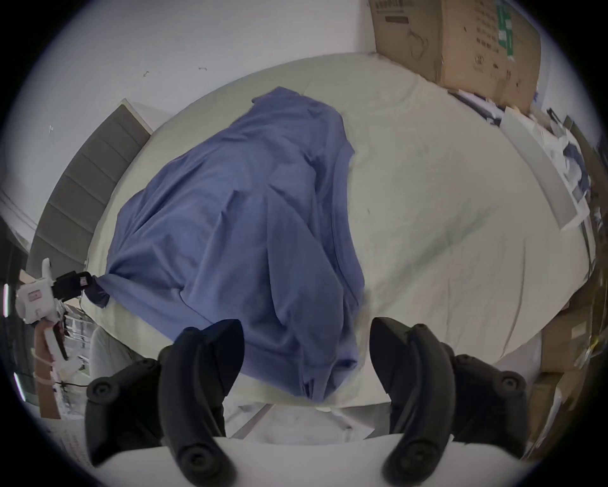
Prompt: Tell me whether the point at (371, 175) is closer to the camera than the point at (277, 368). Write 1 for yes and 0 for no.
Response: 0

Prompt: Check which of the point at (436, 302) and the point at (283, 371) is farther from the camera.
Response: point at (283, 371)

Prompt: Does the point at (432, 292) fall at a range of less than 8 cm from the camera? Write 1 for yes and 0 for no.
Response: 0

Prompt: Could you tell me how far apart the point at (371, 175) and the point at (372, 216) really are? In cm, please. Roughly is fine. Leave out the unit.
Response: 6

